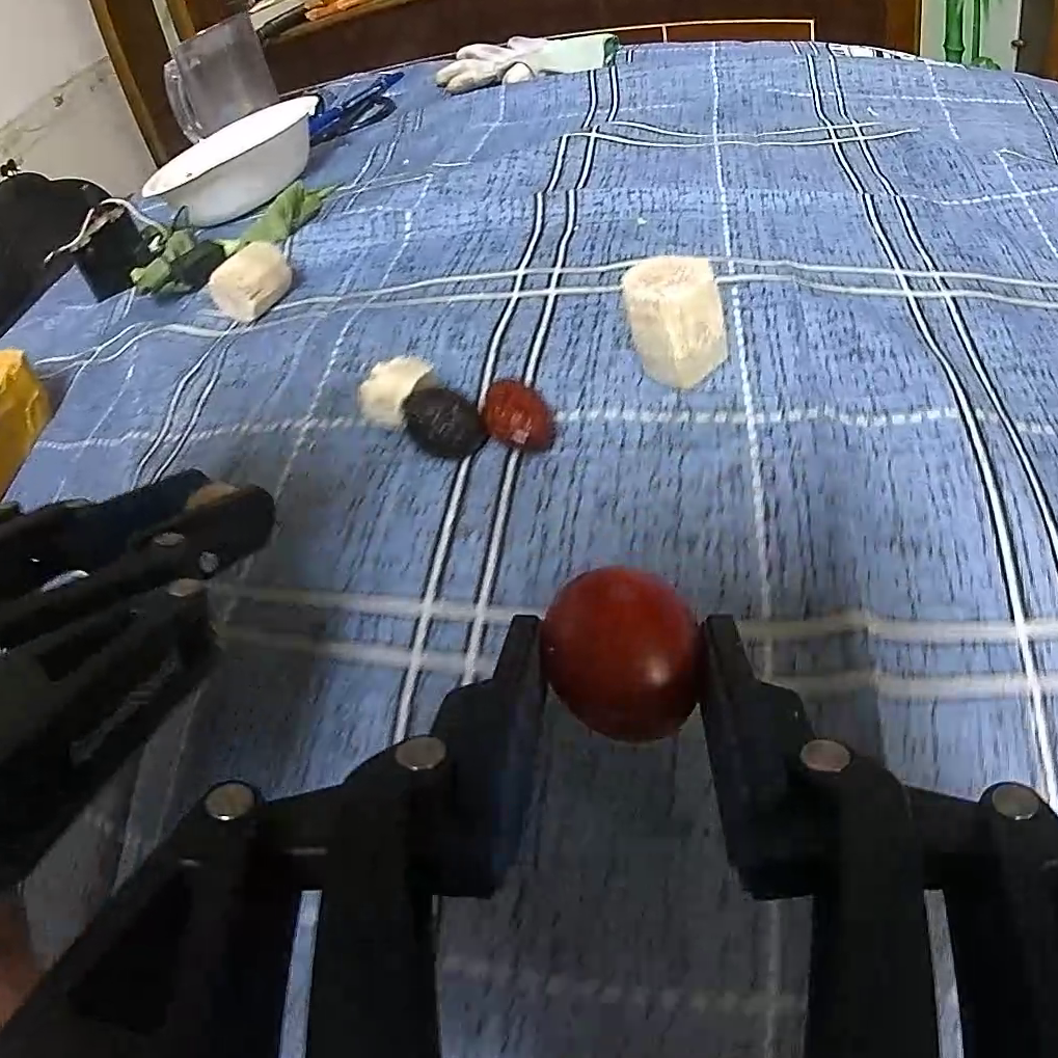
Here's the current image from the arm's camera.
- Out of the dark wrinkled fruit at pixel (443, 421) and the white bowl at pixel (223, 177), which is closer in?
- the dark wrinkled fruit
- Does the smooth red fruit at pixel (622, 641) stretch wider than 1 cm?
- yes
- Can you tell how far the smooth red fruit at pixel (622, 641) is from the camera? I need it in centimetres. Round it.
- ~10 cm
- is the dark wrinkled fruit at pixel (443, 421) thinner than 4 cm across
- yes
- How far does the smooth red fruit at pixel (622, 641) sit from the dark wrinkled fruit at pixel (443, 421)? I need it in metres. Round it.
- ~0.10 m
